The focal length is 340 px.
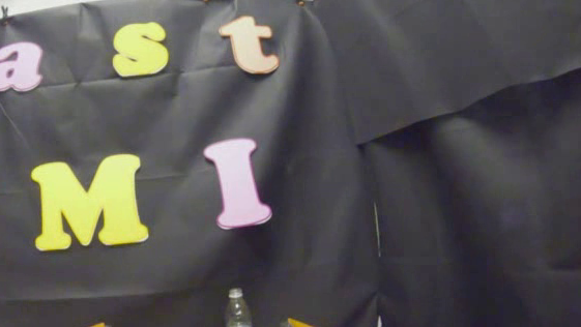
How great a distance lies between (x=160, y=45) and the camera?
1.07 m

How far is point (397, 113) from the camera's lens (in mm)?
1002

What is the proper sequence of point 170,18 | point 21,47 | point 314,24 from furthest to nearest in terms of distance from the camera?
point 314,24, point 170,18, point 21,47

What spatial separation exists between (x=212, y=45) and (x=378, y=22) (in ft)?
1.99

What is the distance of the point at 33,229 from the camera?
73.0 cm

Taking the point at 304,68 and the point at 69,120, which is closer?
the point at 69,120

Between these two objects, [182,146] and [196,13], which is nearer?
[182,146]

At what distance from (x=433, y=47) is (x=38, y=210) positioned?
128.9cm

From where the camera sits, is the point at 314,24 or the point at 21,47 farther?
the point at 314,24

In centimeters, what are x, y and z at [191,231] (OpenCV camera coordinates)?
(-28.8, 22.7, 92.2)

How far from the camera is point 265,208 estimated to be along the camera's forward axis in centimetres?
100.9

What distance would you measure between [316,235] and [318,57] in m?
0.75

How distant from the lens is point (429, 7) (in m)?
0.84

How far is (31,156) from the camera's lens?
2.546ft

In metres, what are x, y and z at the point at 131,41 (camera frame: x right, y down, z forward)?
(-0.536, -0.522, 1.029)

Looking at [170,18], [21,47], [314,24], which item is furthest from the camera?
[314,24]

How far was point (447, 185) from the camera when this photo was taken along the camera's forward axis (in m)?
0.86

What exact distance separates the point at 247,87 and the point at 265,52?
20.7cm

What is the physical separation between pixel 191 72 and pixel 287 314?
0.97 m

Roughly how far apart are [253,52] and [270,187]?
57.8 centimetres

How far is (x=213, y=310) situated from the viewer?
34.77 inches

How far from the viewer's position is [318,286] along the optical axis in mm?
1010

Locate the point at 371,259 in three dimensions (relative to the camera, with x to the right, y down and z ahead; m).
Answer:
(0.298, 0.361, 1.095)
